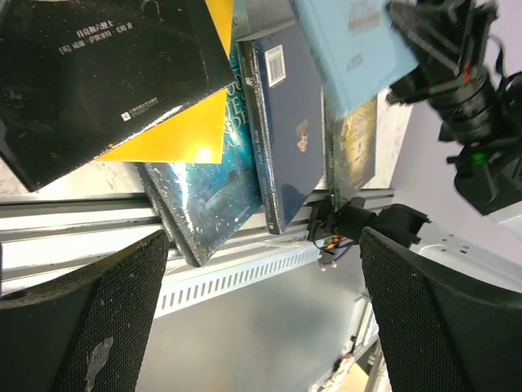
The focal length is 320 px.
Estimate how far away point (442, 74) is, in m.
0.261
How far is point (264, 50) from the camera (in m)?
0.286
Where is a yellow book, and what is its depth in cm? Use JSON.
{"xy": [189, 138], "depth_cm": 24.2}
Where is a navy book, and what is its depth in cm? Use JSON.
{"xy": [280, 73], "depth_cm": 31.6}
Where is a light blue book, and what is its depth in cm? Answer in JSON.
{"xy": [361, 56], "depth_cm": 20.8}
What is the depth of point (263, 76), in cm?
29.2
